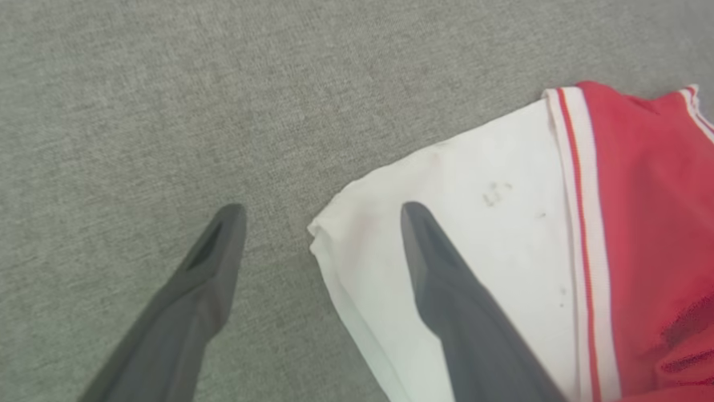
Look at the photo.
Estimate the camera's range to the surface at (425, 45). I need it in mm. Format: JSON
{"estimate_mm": 173}
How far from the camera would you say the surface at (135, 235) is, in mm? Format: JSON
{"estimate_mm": 130}
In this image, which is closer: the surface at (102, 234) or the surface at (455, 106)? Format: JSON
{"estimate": "surface at (102, 234)"}
